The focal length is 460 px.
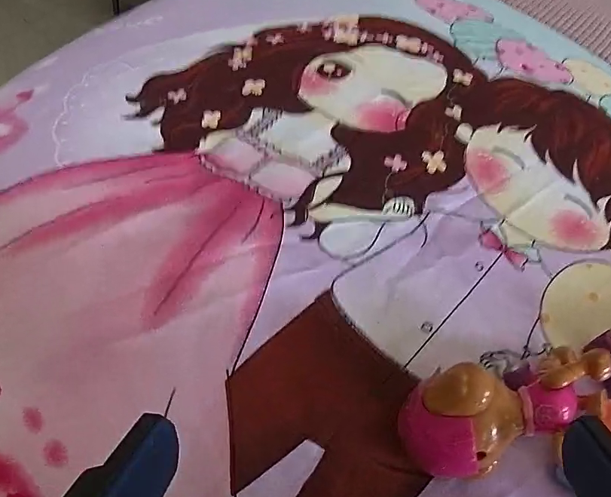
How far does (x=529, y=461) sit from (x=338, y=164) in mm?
160

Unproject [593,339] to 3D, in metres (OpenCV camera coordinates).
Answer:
(0.130, 0.040, 0.178)

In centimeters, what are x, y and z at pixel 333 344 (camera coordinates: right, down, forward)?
(1.0, 3.6, 17.2)

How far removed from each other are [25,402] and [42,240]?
0.074 m

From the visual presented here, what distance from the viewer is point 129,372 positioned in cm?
16.1

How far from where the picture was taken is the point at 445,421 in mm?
128

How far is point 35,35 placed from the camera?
1348mm

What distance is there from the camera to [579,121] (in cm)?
25.4

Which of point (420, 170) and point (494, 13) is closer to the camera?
point (420, 170)

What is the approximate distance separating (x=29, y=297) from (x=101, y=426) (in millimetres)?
67

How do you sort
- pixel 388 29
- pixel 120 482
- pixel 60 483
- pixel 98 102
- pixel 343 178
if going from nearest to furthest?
1. pixel 120 482
2. pixel 60 483
3. pixel 343 178
4. pixel 98 102
5. pixel 388 29

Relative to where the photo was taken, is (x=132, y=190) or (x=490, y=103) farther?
(x=490, y=103)

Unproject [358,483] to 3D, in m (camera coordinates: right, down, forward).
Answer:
(0.017, 0.081, 0.145)

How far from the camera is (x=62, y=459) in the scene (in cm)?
14.0

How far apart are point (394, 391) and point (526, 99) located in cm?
20.8

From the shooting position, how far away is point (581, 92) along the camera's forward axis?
276 mm

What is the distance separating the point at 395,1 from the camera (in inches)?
12.66

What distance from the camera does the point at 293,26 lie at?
0.287 meters

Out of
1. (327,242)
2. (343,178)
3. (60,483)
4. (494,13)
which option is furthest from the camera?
(494,13)

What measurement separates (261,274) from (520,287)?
11.5 cm

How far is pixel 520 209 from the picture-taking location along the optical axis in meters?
0.215

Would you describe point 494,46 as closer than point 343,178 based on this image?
No

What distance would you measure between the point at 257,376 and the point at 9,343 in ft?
0.350
